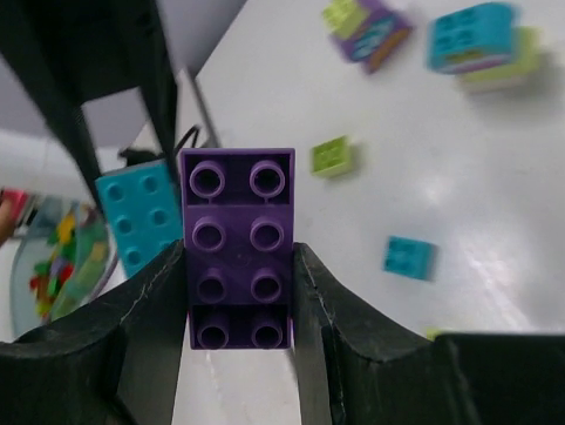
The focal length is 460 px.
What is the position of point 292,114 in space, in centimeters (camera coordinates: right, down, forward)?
(1.2, -12.1, 56.5)

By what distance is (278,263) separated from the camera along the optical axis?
0.459 feet

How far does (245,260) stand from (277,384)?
0.394m

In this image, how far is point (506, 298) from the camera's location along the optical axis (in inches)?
13.55

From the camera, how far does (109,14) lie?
0.669 ft

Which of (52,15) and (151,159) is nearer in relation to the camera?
(52,15)

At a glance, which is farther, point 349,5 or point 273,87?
point 273,87

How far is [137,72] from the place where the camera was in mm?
204

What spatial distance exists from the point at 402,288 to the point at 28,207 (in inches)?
53.34

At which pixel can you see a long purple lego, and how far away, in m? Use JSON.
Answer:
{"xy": [237, 248], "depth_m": 0.138}

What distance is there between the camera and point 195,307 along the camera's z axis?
5.60 inches

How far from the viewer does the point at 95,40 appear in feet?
0.695

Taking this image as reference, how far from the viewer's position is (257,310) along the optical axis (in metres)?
0.145

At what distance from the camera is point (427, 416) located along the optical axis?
0.038 metres

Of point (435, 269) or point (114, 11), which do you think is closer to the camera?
point (114, 11)

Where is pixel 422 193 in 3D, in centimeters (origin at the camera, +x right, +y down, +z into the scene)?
(12.3, -1.7, 41.2)

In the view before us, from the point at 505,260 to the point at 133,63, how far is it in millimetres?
294

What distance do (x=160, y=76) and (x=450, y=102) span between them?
28.7 cm
